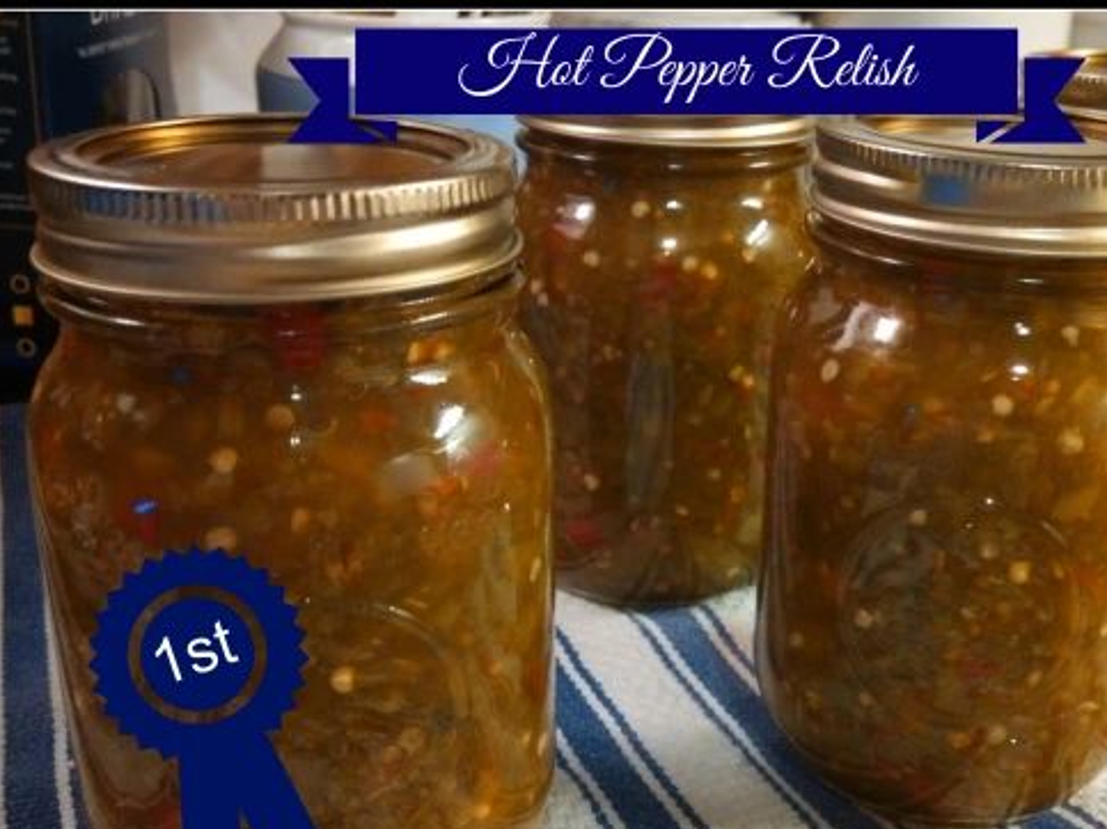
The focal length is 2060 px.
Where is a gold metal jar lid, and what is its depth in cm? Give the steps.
Pixel: (267, 211)
Edges: (37, 211), (509, 211)
Span in the image = 509 − 37 = 472 px
True span ≈ 7.0 cm
Depth = focal length × true span ÷ span in the image = 2060 × 7.0 ÷ 472 = 30.6 cm
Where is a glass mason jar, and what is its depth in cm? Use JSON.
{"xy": [319, 482], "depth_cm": 31.0}
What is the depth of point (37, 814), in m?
0.375
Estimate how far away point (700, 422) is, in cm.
44.0
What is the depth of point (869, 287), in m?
0.363
